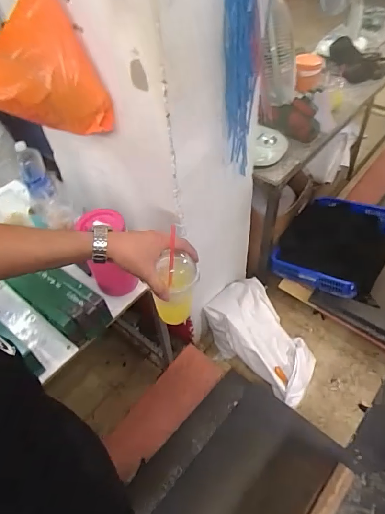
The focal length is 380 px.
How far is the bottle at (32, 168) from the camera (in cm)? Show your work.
Opposite edges: (19, 141), (45, 199)
Physical size ≈ 20.2 cm
Size in the image = √((45 - 19)² + (199 - 141)²) = 64 px
Distance = focal length × physical size / size in the image = 380 × 20.2 / 64 = 119.9 cm
